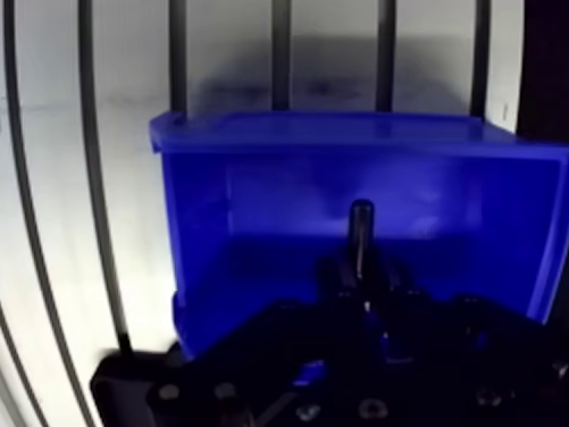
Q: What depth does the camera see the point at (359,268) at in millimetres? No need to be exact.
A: Roughly 163 mm
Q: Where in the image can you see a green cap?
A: Not found
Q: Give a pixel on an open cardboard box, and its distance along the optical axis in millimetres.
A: No open cardboard box in view
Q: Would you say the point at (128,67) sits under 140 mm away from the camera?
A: No
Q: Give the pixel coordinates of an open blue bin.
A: (257,204)
